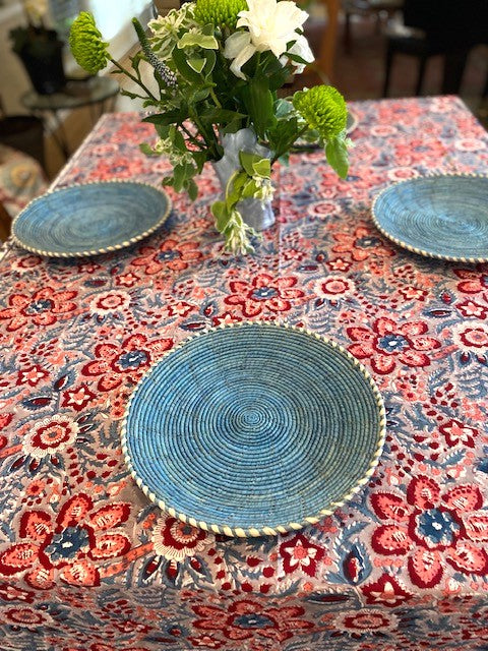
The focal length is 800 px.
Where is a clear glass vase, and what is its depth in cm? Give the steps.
Position in the image: (232, 164)
Edge pixels: (232, 133), (259, 230)
Apparent size = √((259 − 232)² + (230 − 133)²) = 101 px
Real size ≈ 18.4 cm
Distance = focal length × real size ÷ apparent size = 800 × 18.4 ÷ 101 = 145.7 cm
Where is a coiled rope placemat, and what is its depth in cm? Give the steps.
Position in the image: (254, 428)
Edge pixels: (122, 442), (384, 416)
Apparent size = √((384 − 122)² + (442 − 416)²) = 263 px
Real size ≈ 37.6 cm
Distance = focal length × real size ÷ apparent size = 800 × 37.6 ÷ 263 = 114.4 cm
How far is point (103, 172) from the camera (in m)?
1.879
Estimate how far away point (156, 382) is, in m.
1.205
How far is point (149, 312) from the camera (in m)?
1.399
